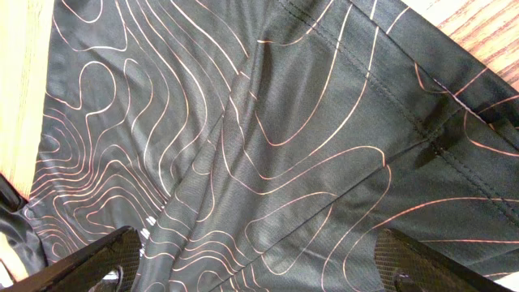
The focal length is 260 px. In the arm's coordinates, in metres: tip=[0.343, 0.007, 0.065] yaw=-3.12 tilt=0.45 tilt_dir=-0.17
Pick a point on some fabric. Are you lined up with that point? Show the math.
Fabric: pixel (269, 128)
Spot straight below the gripper: (311, 165)
Error right in the picture ≈ -0.028 m
Error up in the picture ≈ 0.020 m
Picture right, in the arm's axes = (cos(yaw), sin(yaw)) = (cos(-3.12), sin(-3.12)) = (-1.000, -0.022)
Picture up, in the arm's axes = (-sin(yaw), cos(yaw)) = (0.022, -1.000)
Move = error right × picture right + error up × picture up = -0.028 × (-1.000, -0.022) + 0.020 × (0.022, -1.000) = (0.028, -0.019) m
Goal = tip + move = (0.343, 0.007) + (0.028, -0.019) = (0.371, -0.012) m
Length of the move = √(0.028² + (-0.019)²) = 0.034 m
Lined up (within 0.02 m)? 0.034 ≥ 0.02, so no
